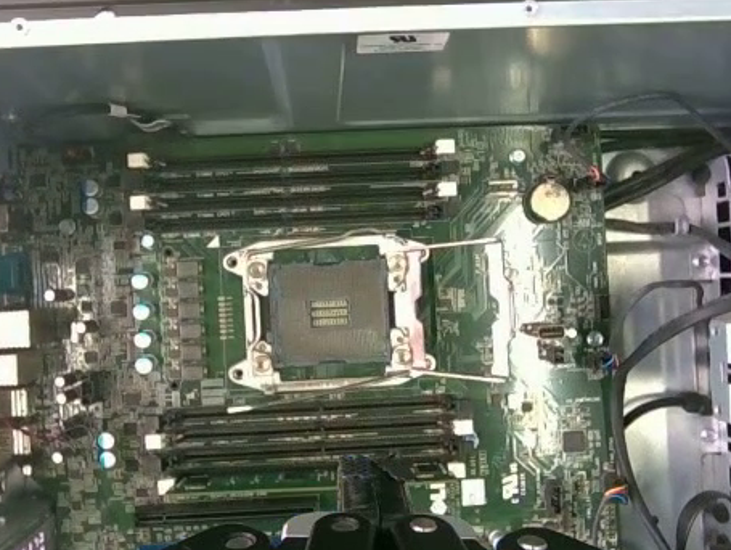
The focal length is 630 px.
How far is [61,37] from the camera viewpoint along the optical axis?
0.546 feet

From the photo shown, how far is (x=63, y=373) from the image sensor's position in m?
0.305

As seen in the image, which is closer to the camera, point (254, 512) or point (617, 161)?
point (254, 512)

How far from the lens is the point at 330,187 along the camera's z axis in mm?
316

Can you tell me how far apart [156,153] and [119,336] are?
9.3cm

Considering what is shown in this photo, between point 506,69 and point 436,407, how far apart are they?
0.532 feet

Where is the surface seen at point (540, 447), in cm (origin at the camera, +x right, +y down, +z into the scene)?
(8.9, 8.8, 32.3)

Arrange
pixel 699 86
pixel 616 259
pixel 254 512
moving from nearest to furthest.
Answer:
1. pixel 699 86
2. pixel 254 512
3. pixel 616 259

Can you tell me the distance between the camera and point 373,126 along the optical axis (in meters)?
0.315

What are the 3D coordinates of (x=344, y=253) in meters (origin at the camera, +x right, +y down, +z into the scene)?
(-0.011, -0.011, 0.316)

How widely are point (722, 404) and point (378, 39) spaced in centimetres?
19.3

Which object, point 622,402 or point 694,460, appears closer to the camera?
point 622,402

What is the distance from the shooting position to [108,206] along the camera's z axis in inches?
12.22

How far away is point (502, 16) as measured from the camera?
0.174 m

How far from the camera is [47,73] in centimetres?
22.2

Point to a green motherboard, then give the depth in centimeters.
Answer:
(539, 422), 32.3 centimeters

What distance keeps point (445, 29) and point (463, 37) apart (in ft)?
0.120

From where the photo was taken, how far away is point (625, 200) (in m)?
0.340

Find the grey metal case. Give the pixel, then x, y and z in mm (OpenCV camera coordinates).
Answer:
(235,82), at (-50, -73, 241)
